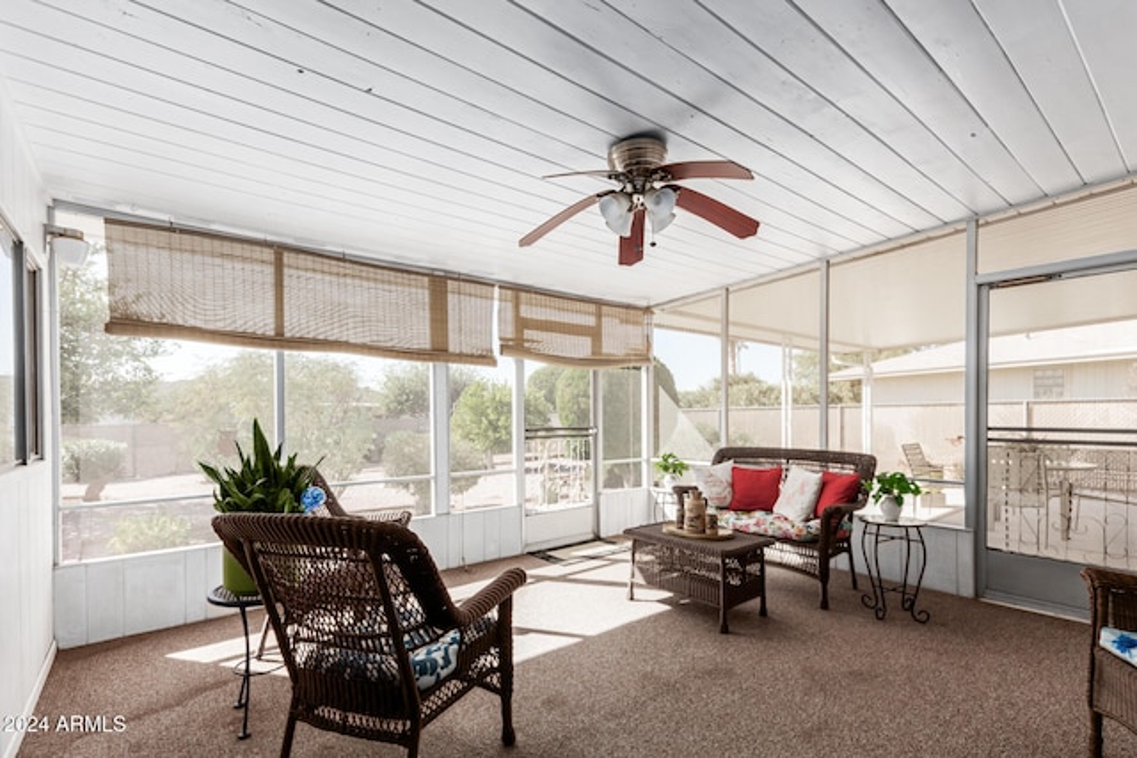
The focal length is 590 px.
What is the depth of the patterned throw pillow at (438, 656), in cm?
191.6
